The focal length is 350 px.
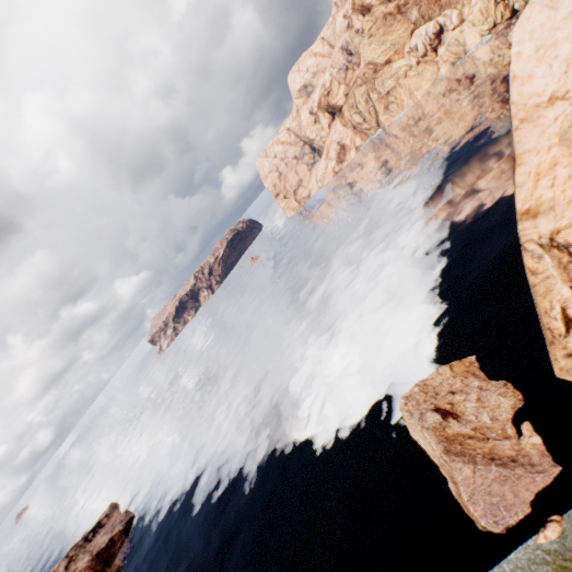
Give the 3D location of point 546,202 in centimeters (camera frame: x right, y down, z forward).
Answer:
(1876, -589, 2608)

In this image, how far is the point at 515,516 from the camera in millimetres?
21589

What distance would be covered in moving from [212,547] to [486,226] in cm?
5322

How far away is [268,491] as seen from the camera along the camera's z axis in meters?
42.2

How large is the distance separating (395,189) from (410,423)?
58.4 metres

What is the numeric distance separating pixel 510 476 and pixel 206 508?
145ft

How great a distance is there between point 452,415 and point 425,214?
126 feet

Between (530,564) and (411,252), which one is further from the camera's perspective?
(411,252)

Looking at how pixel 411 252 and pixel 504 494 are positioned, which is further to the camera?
pixel 411 252

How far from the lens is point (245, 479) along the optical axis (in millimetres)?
47917

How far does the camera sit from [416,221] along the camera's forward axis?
5975cm

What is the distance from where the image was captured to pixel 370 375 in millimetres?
42086

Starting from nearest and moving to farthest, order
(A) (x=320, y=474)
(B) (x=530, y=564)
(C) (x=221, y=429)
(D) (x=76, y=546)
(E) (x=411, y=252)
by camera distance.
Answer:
(B) (x=530, y=564), (A) (x=320, y=474), (E) (x=411, y=252), (C) (x=221, y=429), (D) (x=76, y=546)

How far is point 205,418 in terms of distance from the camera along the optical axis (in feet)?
251

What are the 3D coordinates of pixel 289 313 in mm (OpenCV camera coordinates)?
(745, 6408, 78571)

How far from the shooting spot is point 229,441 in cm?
5977

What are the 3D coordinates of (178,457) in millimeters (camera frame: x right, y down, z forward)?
(-23162, 37353, 73329)

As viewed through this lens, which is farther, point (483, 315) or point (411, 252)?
point (411, 252)

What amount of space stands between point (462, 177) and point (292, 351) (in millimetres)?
40180

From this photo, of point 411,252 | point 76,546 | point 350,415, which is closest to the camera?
point 350,415

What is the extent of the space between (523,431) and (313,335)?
38.7 metres

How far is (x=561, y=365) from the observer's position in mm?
25201

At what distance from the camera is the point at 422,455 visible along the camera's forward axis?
96.9 feet
